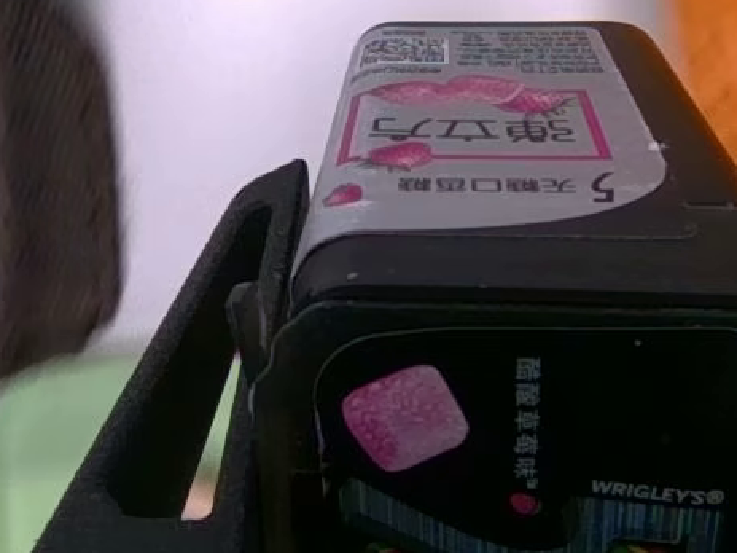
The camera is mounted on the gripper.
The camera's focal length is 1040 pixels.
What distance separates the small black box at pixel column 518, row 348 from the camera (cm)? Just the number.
8.5
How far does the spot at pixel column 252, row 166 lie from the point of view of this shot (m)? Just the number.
0.403
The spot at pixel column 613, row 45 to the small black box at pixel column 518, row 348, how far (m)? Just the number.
0.066
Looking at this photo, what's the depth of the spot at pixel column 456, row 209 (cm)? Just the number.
9.6
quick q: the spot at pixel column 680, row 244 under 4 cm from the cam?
nope
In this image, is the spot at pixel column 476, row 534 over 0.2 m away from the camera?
nope
